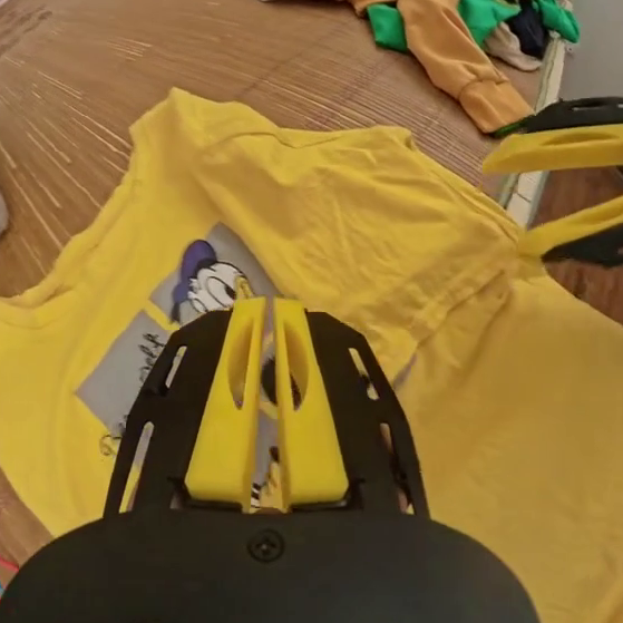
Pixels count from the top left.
From where the picture was taken, pixel 369,206 is about 22.8cm away.
From where the picture was taken, pixel 383,113 is about 28.4cm away.
From where the picture was taken, pixel 18,475 is about 17.1cm away.
